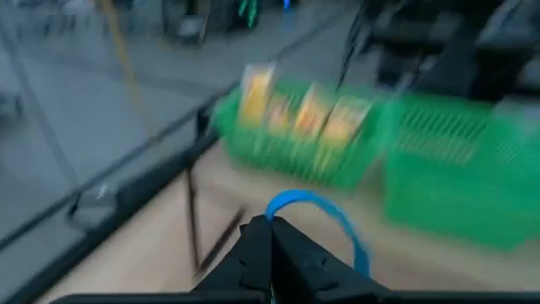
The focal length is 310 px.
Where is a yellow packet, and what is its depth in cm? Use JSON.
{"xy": [258, 79], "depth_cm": 31.3}
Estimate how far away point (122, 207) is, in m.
0.45
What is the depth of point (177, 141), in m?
2.20
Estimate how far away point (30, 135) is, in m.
2.27
